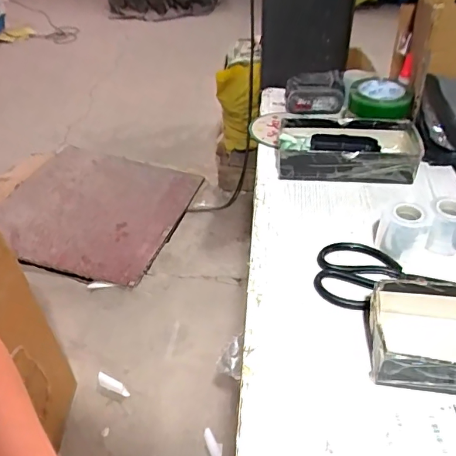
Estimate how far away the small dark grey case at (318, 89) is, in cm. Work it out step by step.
Opposite edges: (285, 92), (344, 92)
True span ~ 12.4 cm
Apparent span = 344 - 285 = 59 px
Focal length ~ 460 px
Depth = focal length * true span / apparent span = 460 * 12.4 / 59 = 96.7 cm
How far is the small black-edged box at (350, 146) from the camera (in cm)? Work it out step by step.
Opposite edges: (279, 146), (424, 152)
True span ~ 25.1 cm
Apparent span = sqrt((424 - 279)**2 + (152 - 146)**2) = 145 px
Depth = focal length * true span / apparent span = 460 * 25.1 / 145 = 79.6 cm
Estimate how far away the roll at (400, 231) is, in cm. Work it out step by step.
Opposite edges: (415, 203), (384, 253)
True span ~ 7.8 cm
Apparent span = sqrt((415 - 384)**2 + (253 - 203)**2) = 59 px
Depth = focal length * true span / apparent span = 460 * 7.8 / 59 = 60.8 cm
